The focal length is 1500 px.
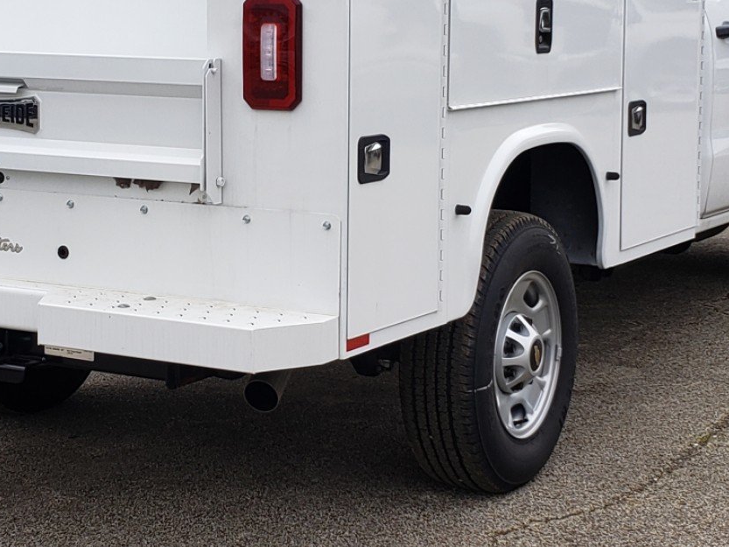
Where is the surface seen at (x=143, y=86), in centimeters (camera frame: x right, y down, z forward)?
(-56, -48, 378)

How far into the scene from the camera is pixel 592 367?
20.5 ft

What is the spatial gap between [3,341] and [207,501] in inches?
34.5

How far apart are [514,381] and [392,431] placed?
2.78 feet

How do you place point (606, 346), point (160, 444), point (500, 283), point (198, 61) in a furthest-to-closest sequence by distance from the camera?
point (606, 346) → point (160, 444) → point (500, 283) → point (198, 61)

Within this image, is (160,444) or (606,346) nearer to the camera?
(160,444)

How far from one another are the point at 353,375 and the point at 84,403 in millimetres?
1098

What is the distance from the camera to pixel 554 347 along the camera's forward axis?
481 centimetres

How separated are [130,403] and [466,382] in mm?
1860

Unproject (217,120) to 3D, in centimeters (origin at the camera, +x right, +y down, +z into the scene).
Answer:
(-37, -38, 370)

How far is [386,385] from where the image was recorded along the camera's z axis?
5.98 meters

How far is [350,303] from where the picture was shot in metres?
3.70

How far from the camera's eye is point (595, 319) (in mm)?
7149

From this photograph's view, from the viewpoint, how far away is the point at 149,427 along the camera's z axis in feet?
17.6

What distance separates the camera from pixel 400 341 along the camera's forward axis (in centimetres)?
422

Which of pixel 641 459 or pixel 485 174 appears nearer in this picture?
pixel 485 174

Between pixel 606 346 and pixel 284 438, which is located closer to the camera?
pixel 284 438

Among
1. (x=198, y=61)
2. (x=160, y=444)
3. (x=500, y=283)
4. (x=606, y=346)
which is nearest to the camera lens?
(x=198, y=61)

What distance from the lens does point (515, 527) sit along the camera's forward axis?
4.38m

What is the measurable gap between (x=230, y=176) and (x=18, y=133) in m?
0.66

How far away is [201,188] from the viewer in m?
3.76

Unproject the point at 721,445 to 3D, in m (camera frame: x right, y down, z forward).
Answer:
(1.21, 0.58, 5.20)

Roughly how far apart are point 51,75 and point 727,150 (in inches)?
124
